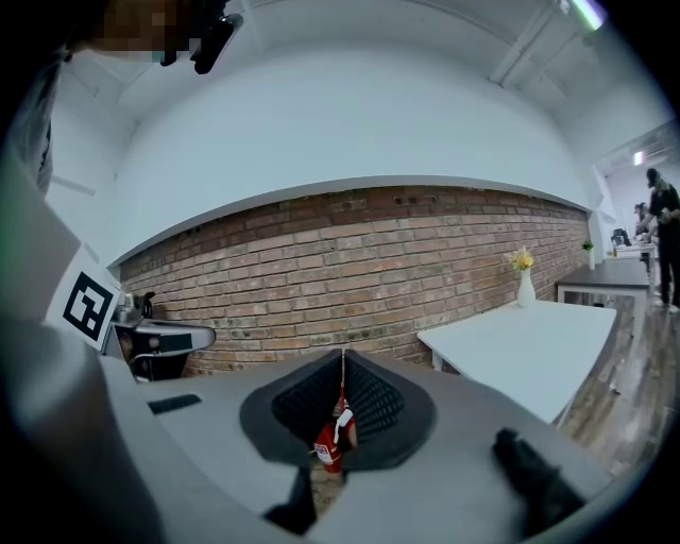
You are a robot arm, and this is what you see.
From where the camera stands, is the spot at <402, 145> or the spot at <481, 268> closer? spot at <402, 145>
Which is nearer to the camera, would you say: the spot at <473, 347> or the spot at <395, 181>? spot at <473, 347>
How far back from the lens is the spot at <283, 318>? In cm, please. 70
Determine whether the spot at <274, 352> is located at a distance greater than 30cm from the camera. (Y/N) Y
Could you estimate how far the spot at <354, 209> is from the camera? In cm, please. 71
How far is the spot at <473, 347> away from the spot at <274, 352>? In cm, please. 83
